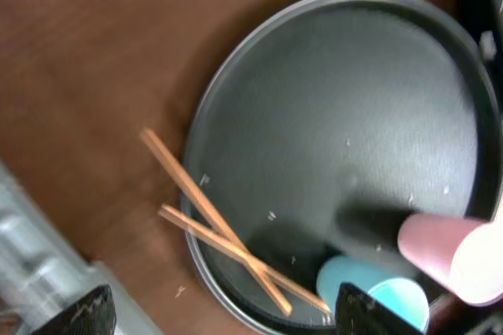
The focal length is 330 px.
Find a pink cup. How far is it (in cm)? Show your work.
Location: (465, 251)
Edge pixels: (451, 290), (467, 220)
Apparent size = √((467 - 451)² + (290 - 220)²) = 72 px
True size ≈ 6.6 cm
Distance = focal length · true size / apparent size = 330 · 6.6 / 72 = 30.2 cm
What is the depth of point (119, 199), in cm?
30.2
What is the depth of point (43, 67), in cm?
27.0
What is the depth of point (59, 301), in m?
0.235
